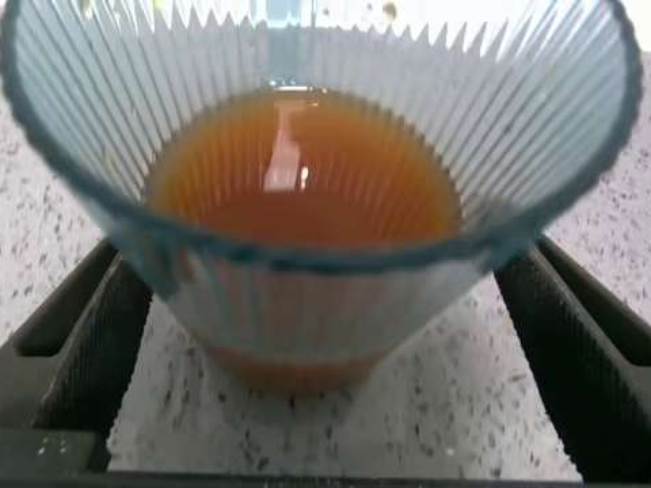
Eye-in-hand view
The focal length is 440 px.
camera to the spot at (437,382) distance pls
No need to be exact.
Close to 14 cm.

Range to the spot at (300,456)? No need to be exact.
Roughly 13 cm.

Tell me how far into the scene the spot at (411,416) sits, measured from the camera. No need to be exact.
It's about 14 cm away.

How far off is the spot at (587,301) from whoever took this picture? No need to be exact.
Maybe 9 cm.

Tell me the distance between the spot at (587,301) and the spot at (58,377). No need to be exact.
About 10 cm.

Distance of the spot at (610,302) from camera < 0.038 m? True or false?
False

